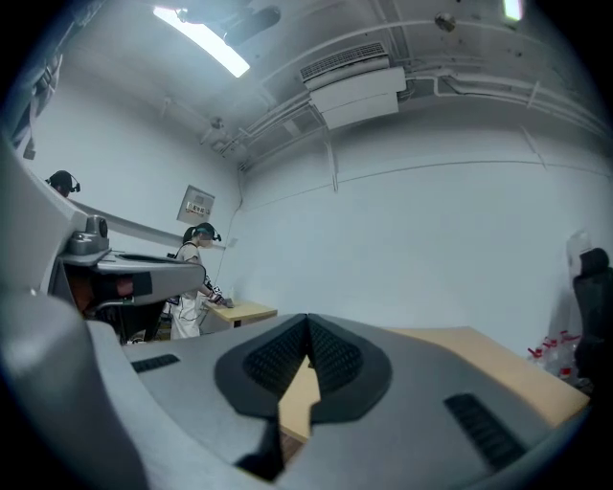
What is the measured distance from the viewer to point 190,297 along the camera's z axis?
812mm

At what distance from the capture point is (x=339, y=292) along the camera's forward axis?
0.924 meters

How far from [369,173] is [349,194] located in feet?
0.769

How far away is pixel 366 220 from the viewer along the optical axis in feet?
3.100

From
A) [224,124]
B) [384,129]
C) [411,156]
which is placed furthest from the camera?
[224,124]

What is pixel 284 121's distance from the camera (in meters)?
1.245

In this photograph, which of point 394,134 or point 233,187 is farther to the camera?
point 233,187

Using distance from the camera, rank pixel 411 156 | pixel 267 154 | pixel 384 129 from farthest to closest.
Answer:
pixel 267 154 → pixel 384 129 → pixel 411 156

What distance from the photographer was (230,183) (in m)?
1.751

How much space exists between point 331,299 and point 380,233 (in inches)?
21.43

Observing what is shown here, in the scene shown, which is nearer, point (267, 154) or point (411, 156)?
point (411, 156)

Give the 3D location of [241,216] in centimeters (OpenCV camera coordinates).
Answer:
(-84.6, -35.7, 174.0)

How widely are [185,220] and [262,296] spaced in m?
1.169

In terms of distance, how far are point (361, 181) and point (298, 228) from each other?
0.637 metres

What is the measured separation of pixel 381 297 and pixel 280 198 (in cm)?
125.2

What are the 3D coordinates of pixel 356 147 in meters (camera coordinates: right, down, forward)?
(0.439, -0.874, 1.130)

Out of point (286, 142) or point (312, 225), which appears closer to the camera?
point (312, 225)

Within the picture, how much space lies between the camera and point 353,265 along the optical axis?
0.921 metres

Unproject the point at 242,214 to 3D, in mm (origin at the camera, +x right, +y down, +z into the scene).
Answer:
(-832, -380, 1736)

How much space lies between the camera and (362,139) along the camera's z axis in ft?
3.677

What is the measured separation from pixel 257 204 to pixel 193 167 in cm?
90.2

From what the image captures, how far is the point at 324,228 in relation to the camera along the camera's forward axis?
1.100 meters

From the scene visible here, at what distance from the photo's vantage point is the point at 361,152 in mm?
1095
